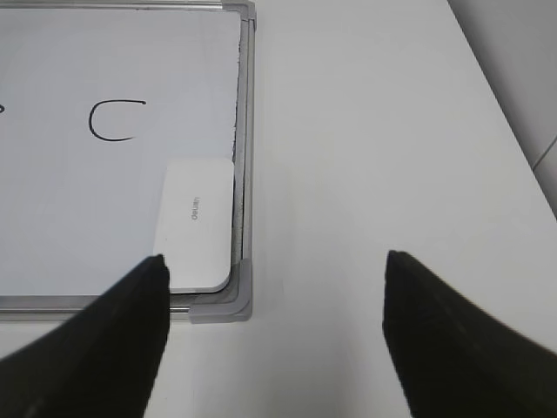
If you cut the picture in two and binned the half without the part of the blackboard at (53, 219), which half, right or left, did you bin?
Right.
Turning the image 90 degrees counterclockwise, in which half would the blackboard at (53, 219) land, top or bottom?
Bottom.
